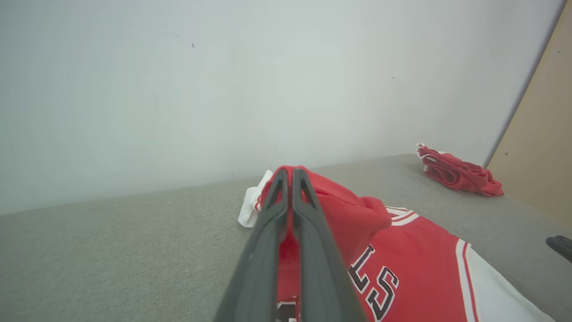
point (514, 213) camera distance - 416 millimeters
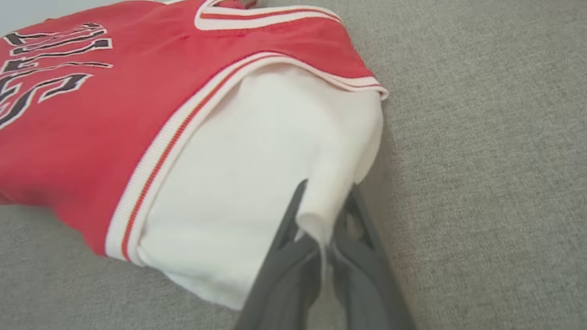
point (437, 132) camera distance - 172 millimeters
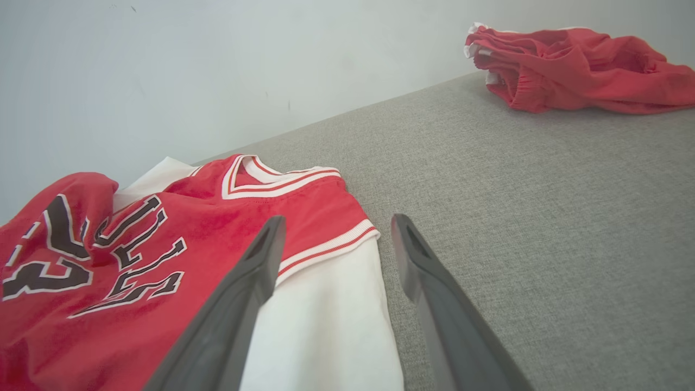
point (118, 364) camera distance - 147 millimeters
